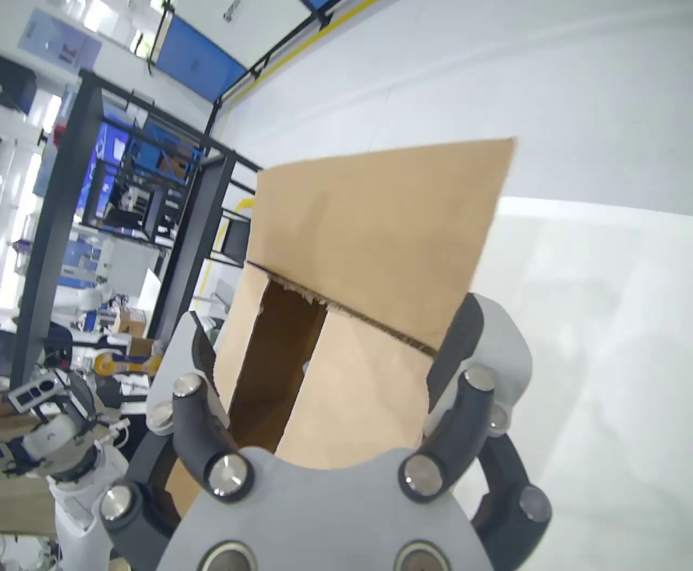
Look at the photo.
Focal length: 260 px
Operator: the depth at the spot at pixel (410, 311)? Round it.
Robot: About 7 inches from the camera.
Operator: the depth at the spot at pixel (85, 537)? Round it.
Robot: About 14 inches from the camera.
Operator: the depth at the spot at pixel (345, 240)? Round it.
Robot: About 8 inches from the camera.
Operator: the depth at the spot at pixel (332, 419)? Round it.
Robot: About 8 inches from the camera.
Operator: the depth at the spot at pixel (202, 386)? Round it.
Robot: About 3 inches from the camera.
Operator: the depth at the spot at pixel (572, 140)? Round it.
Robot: About 31 inches from the camera.
